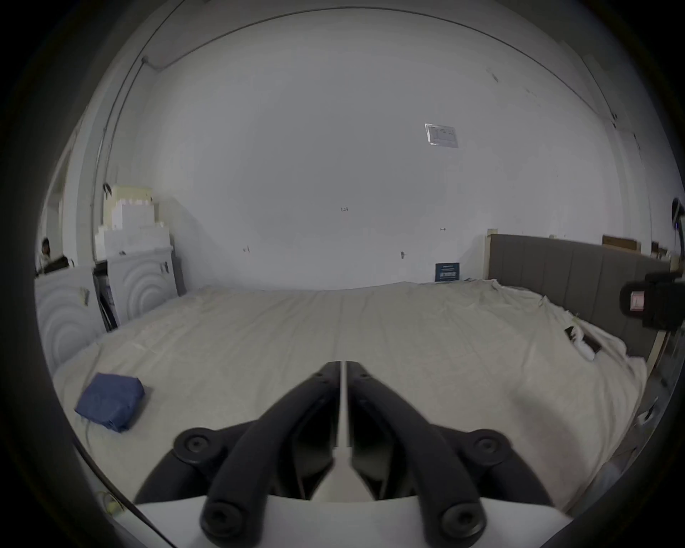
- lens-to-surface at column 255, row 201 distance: 1.149 m.
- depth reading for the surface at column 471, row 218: 1.119 m.
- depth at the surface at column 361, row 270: 1.214 m.
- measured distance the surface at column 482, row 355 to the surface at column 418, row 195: 0.977 m.
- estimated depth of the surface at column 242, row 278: 1.248 m.
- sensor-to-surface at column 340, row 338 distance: 0.591 m.
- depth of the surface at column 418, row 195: 1.112 m.
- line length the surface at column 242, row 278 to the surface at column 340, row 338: 0.952 m.
